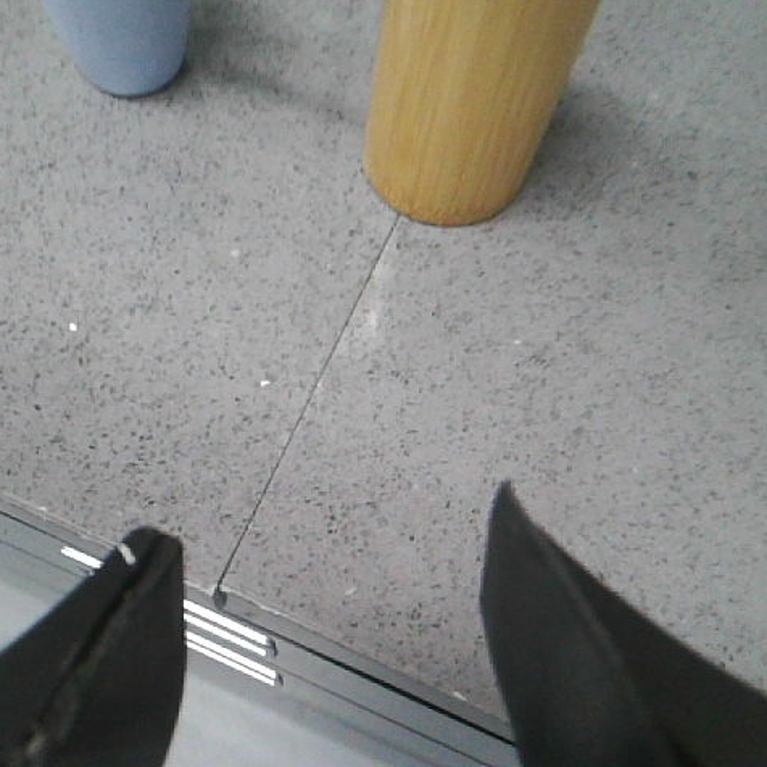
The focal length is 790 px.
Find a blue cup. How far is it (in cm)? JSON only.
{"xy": [123, 41], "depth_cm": 36.8}
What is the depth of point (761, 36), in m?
0.443
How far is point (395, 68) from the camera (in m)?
0.318
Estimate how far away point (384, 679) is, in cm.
30.3
